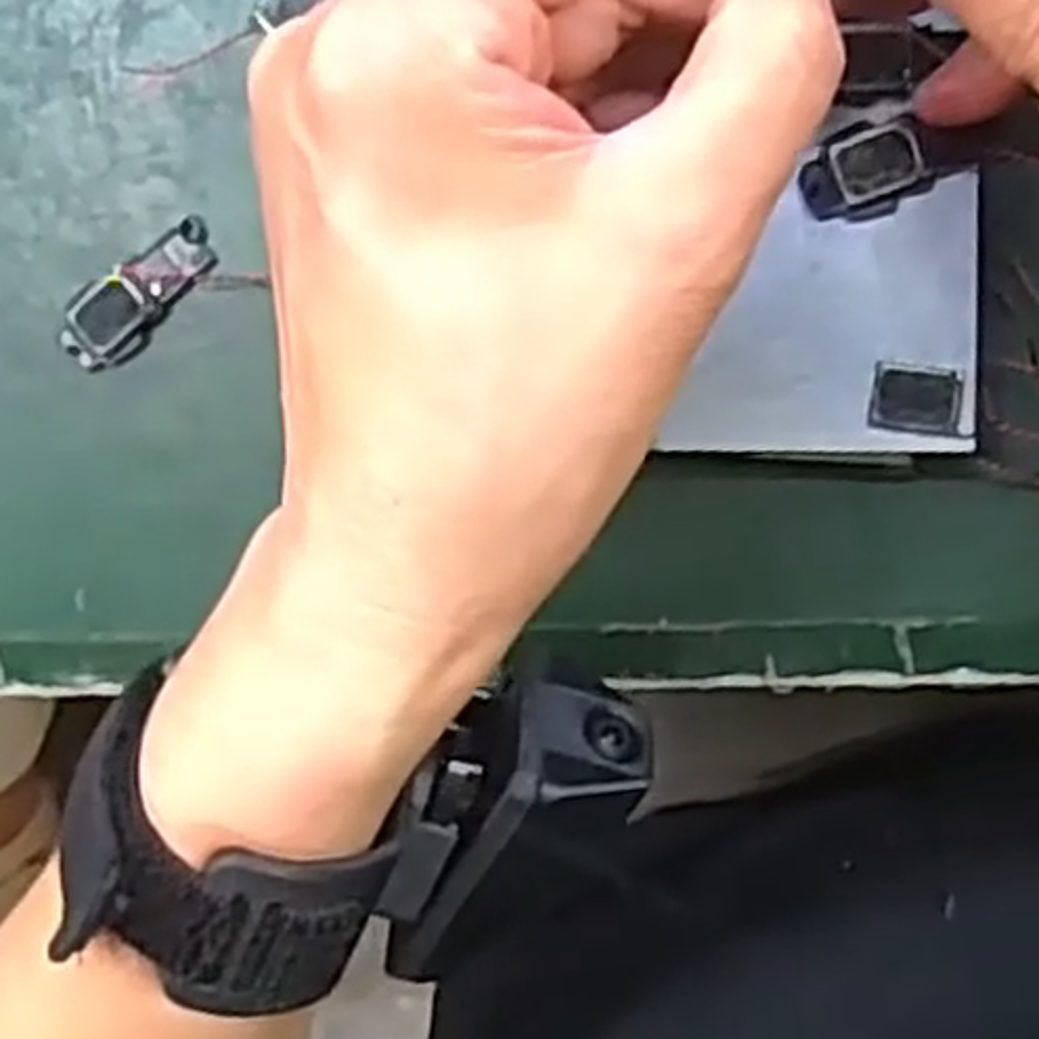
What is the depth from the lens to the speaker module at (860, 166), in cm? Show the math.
Edges: (801, 199), (924, 141)
Real span across the line of sight: about 2.6 cm
Span in the image = sqrt((924 - 801)^2 + (199 - 141)^2) = 136 px
Focal length: about 1510 px
Depth = focal length * real span / span in the image = 1510 * 2.6 / 136 = 28.9 cm
